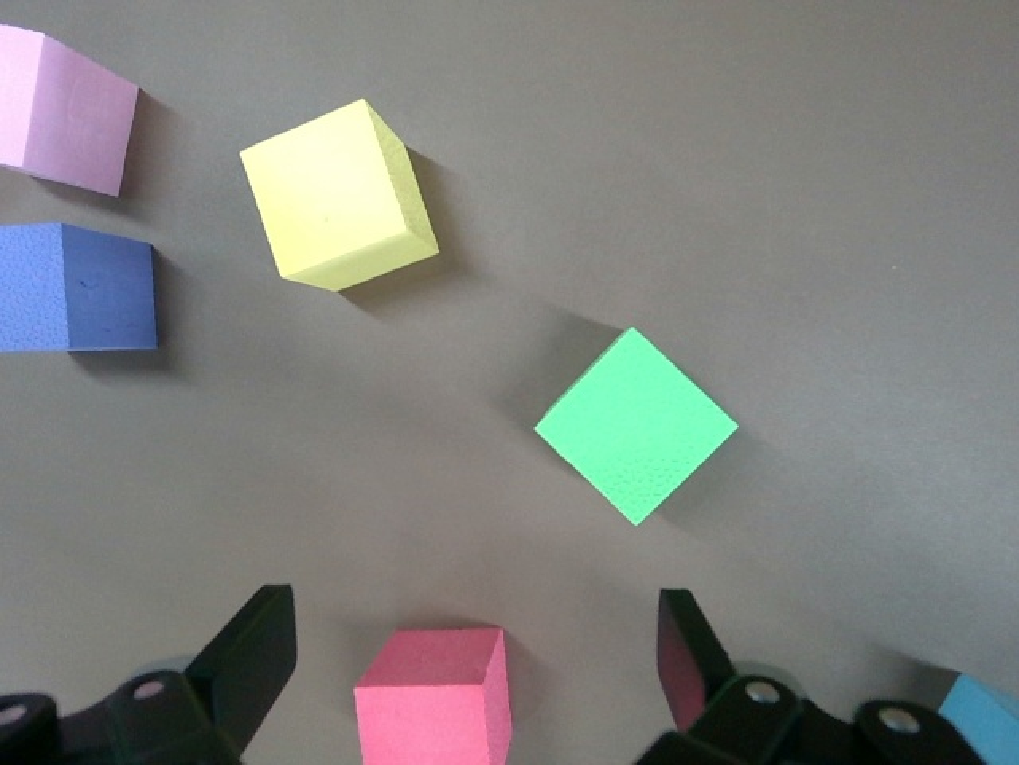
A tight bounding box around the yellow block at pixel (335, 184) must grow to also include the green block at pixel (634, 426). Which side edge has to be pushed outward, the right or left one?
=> Right.
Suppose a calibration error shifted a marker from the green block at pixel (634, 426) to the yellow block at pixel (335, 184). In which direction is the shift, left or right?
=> Left.
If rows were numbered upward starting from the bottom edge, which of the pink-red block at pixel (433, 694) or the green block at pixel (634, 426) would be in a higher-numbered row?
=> The green block.
